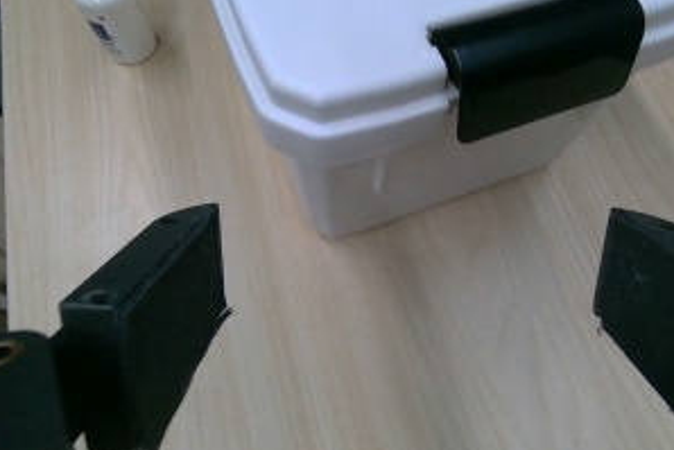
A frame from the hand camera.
Q1. Does the black latch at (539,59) have a width below 20 millimetres? Yes or no?
A1. no

Q2. which way does the bottle need to move to get to the black latch? left or right?
A2. right

Q3. The black latch is the target. Does the bottle need to go farther from the camera or closer to it to reach it? Answer with one word.
A3. closer

